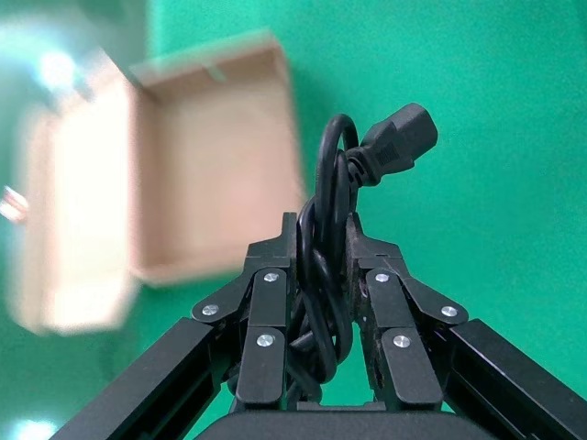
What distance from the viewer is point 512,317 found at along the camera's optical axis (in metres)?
0.356

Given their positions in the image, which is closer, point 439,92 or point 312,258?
point 312,258

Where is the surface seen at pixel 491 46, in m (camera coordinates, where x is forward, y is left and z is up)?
(0.410, -0.205, 0.180)

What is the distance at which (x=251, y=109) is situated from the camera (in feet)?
1.524

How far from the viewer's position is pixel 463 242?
379mm

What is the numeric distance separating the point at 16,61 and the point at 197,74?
1.044ft

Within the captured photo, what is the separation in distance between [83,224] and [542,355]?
1.682ft

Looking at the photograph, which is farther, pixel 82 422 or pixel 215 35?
pixel 215 35

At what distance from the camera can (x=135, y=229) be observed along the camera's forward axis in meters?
0.420

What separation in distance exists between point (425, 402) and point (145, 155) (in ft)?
1.440

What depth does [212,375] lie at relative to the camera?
0.338 feet

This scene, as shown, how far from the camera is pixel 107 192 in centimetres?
49.3

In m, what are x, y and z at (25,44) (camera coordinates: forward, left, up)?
(0.584, 0.391, 0.256)

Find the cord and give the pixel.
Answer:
[326,230]

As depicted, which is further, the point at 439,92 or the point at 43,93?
the point at 43,93

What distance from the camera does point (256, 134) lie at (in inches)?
17.94

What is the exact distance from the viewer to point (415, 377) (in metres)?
0.083

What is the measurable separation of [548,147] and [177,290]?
407 mm
